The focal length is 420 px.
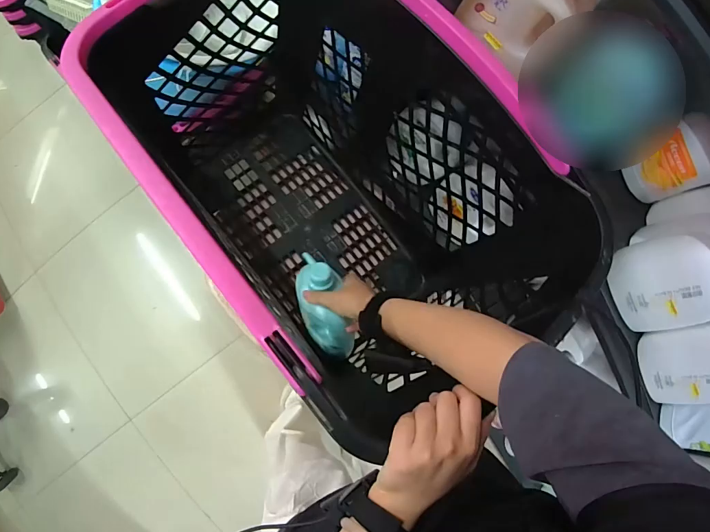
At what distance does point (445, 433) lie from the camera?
30.9cm

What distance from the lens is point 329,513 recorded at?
351mm

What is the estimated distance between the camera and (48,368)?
1064mm

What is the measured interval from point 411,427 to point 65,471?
52.11 inches

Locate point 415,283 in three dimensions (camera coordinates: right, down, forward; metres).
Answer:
(0.118, 0.032, 0.816)

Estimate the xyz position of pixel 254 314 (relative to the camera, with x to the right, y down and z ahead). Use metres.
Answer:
(-0.077, 0.037, 0.315)

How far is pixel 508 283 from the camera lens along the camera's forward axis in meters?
0.542

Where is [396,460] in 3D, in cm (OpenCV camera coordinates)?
(3.6, 15.0, 30.4)

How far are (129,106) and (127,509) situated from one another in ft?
4.083

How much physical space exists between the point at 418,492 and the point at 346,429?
0.264 feet

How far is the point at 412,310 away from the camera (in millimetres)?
410

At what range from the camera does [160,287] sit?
1148 mm

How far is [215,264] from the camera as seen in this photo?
31.5cm

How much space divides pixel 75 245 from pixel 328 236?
0.883 metres

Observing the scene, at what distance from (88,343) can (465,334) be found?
47.25 inches

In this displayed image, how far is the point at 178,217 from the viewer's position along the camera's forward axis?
1.031 feet

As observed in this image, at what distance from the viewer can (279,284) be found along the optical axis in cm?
77.0

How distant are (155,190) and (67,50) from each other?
0.710 ft
